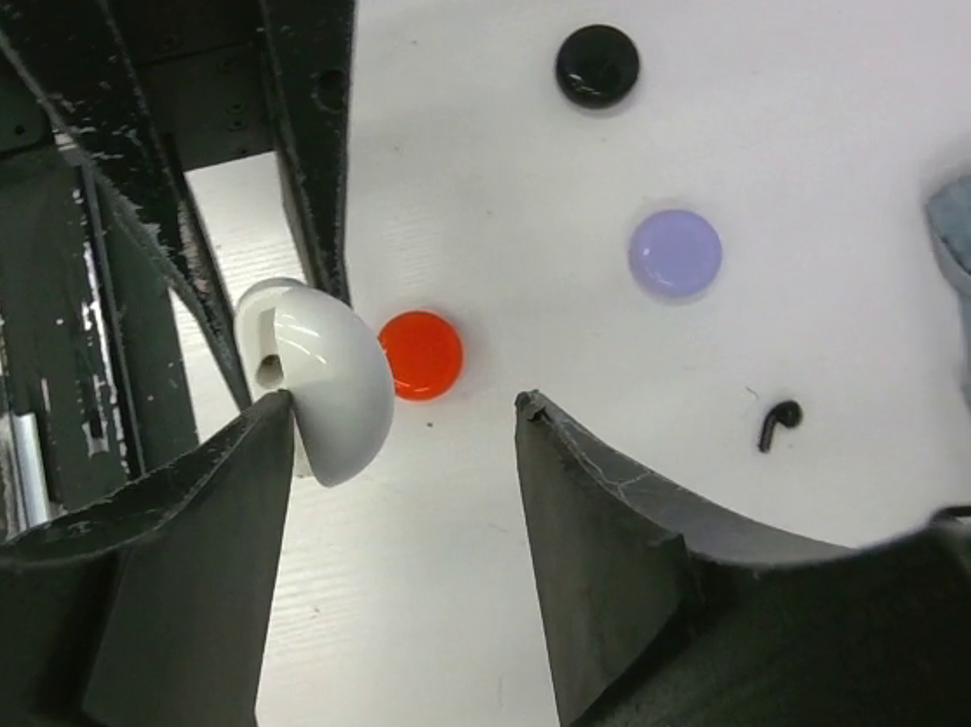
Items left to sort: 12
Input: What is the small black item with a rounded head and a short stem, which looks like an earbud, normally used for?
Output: Listening to audio
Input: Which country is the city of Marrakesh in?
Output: Morocco
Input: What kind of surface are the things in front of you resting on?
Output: They are resting on a flat, whitish surface.
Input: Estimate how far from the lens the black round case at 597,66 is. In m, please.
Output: 0.384 m
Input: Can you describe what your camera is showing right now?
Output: My dark gripper fingers are over a pale surface with a glossy white rounded object by the left finger, red, purple and black round objects, and a small black item that looks like an earbud.
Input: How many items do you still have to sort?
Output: 12 items
